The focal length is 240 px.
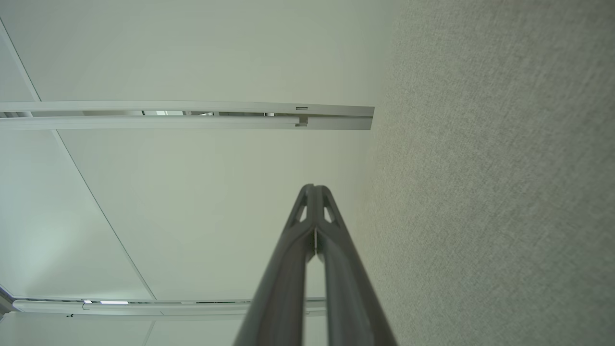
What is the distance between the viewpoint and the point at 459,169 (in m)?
0.183

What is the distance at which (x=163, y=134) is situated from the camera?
25.78 inches

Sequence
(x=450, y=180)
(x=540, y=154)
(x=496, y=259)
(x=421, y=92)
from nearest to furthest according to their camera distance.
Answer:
(x=540, y=154) → (x=496, y=259) → (x=450, y=180) → (x=421, y=92)

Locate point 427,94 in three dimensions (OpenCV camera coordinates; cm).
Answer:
(11.7, -7.5, 22.7)

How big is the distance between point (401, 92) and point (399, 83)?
16 mm

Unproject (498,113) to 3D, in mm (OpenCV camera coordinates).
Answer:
(122, -37, 147)

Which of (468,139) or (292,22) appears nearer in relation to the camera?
(468,139)

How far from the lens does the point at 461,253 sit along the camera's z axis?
183 mm

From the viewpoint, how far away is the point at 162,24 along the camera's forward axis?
0.511 metres

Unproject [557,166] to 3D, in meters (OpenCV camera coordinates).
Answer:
(0.126, -0.003, 0.114)

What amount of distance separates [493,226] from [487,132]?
62 millimetres

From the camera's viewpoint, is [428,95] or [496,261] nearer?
[496,261]

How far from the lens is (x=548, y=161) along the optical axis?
0.118 meters

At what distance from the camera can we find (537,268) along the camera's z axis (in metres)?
0.124

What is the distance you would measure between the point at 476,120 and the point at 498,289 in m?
0.114

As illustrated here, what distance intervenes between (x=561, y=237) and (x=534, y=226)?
1.4cm

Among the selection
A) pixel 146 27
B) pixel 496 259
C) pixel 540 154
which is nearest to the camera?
pixel 540 154

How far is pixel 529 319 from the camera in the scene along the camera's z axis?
0.128 metres

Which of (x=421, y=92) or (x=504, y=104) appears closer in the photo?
(x=504, y=104)

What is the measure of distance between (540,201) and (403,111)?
18.4 centimetres

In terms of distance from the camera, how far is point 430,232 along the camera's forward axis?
0.740ft

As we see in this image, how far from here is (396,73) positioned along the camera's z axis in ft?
1.013

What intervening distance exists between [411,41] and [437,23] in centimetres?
5.5
